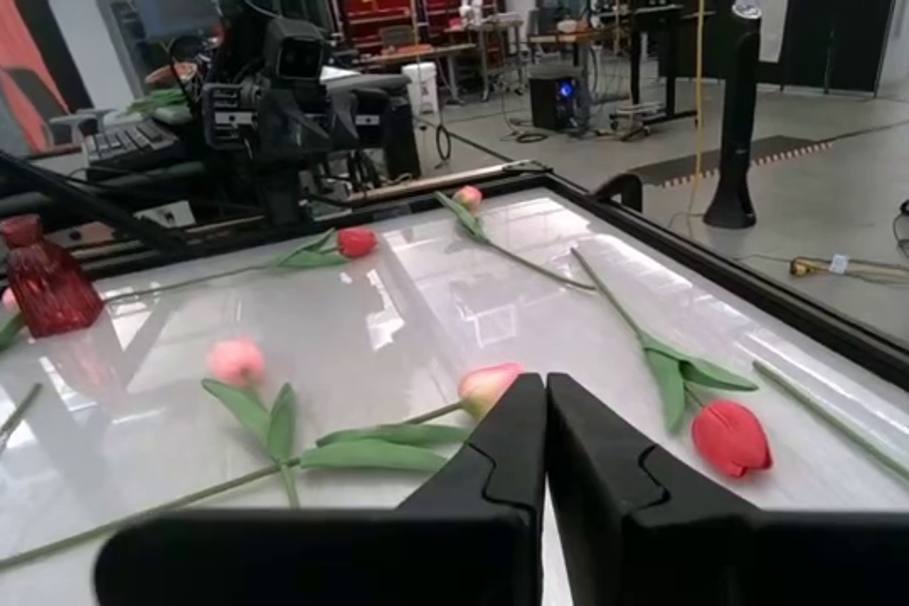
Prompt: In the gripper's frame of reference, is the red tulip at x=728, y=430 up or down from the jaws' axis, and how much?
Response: down 10.9 centimeters

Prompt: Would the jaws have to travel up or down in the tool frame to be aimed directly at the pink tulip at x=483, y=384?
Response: down

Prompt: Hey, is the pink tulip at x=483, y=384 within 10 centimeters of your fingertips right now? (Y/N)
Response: N

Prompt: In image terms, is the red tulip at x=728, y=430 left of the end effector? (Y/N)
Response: N

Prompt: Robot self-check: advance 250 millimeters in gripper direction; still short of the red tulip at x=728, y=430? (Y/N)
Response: N

